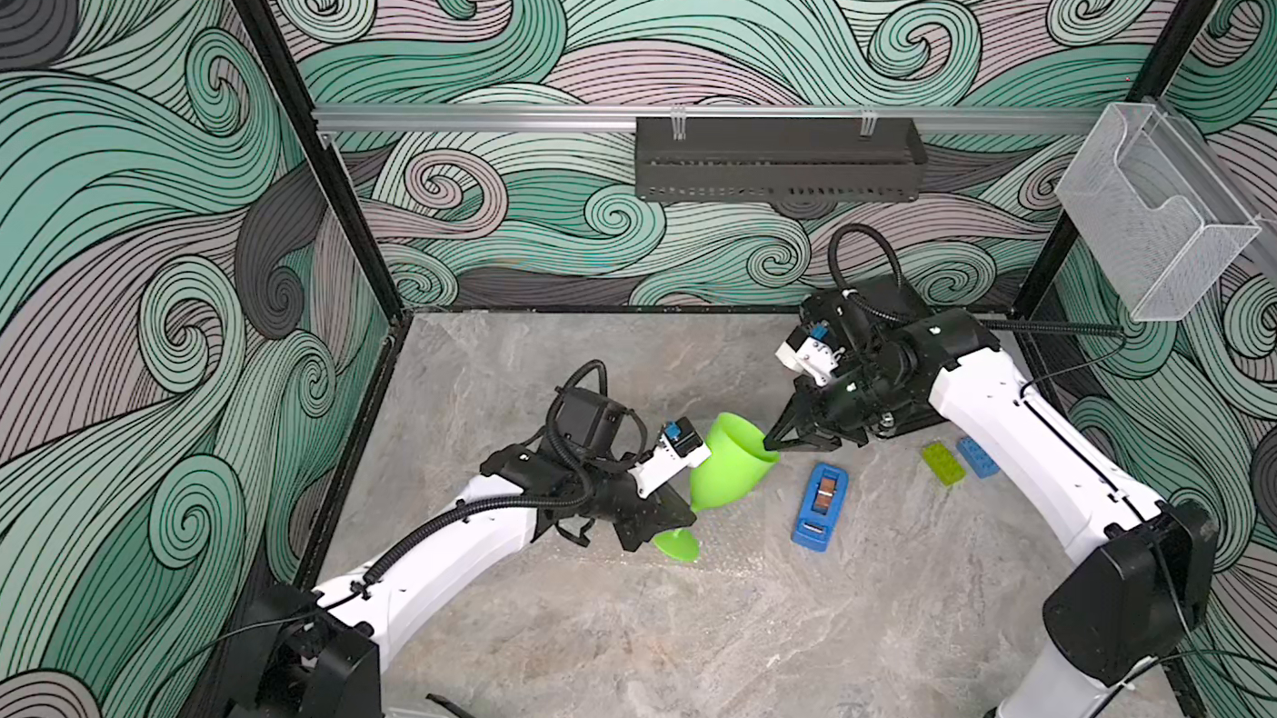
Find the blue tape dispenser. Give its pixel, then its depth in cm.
(822, 502), 93.6 cm
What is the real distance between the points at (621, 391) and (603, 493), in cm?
44.1
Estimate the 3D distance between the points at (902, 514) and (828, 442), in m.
0.334
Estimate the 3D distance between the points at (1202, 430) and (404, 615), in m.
0.969
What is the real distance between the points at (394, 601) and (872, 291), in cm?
49.9
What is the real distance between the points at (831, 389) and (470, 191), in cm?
71.2
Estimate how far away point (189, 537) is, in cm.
76.3
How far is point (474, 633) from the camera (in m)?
0.861
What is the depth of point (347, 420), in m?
1.120
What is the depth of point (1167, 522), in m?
0.461
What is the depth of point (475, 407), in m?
1.097
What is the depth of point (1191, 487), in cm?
88.1
